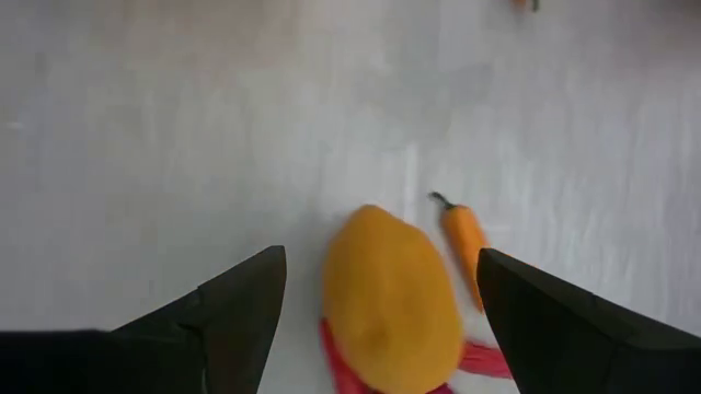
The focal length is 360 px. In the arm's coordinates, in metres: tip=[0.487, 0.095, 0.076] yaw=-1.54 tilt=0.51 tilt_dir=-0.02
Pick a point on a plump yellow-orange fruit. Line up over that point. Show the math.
Plump yellow-orange fruit: at (390, 301)
Where the gripper would land: (376, 258)
Error right in the picture ≈ 0.005 m
Error up in the picture ≈ -0.015 m
Picture right, in the arm's axes = (cos(yaw), sin(yaw)) = (cos(-1.54), sin(-1.54)) = (0.031, -1.000)
Picture up, in the arm's axes = (-sin(yaw), cos(yaw)) = (1.000, 0.031)
Move = error right * picture right + error up * picture up = 0.005 * (0.031, -1.000) + (-0.015) * (1.000, 0.031) = (-0.015, -0.005) m
Goal = tip + move = (0.487, 0.095) + (-0.015, -0.005) = (0.472, 0.090) m
Distance to move = sqrt((-0.015)^2 + (-0.005)^2) = 0.016 m
Already lined up (within 0.02 m)? 0.016 < 0.02, so yes
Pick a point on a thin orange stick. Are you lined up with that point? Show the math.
Thin orange stick: at (466, 243)
Where the gripper would land: (376, 258)
Error right in the picture ≈ 0.048 m
Error up in the picture ≈ 0.007 m
Picture right, in the arm's axes = (cos(yaw), sin(yaw)) = (cos(-1.54), sin(-1.54)) = (0.031, -1.000)
Picture up, in the arm's axes = (-sin(yaw), cos(yaw)) = (1.000, 0.031)
Move = error right * picture right + error up * picture up = 0.048 * (0.031, -1.000) + 0.007 * (1.000, 0.031) = (0.008, -0.048) m
Goal = tip + move = (0.487, 0.095) + (0.008, -0.048) = (0.495, 0.047) m
Distance to move = sqrt(0.008^2 + (-0.048)^2) = 0.049 m
Lined up (within 0.02 m)? 0.049 >= 0.02, so no
